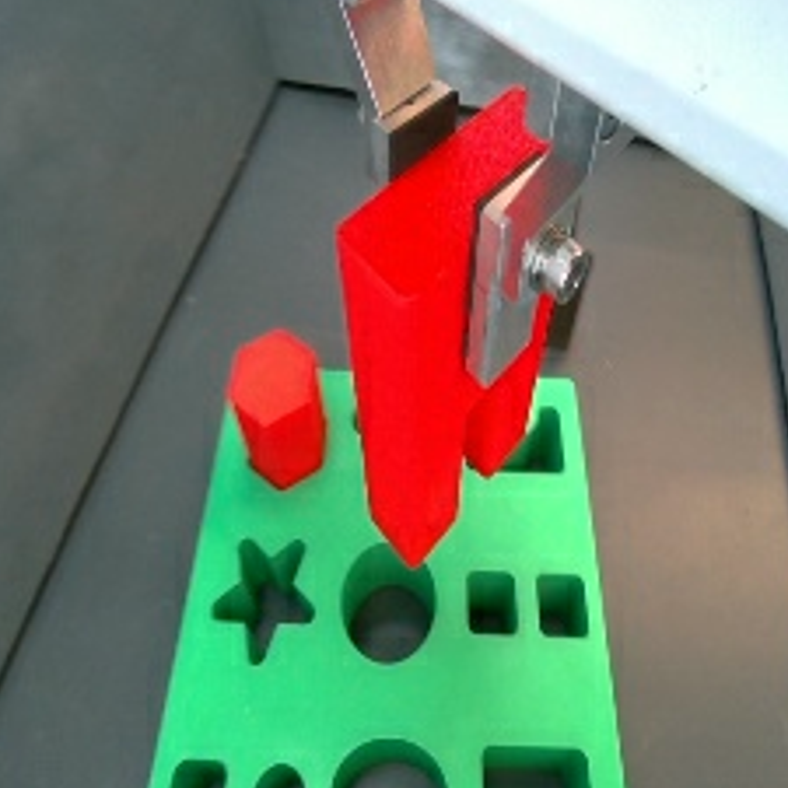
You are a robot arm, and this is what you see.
What's the distance from my viewpoint to the short red hexagonal peg? Report lengths in cm. 30.0 centimeters.
How wide is the short red hexagonal peg, so I know how far to open the claw? Report lengths in cm. 4.7 centimeters.
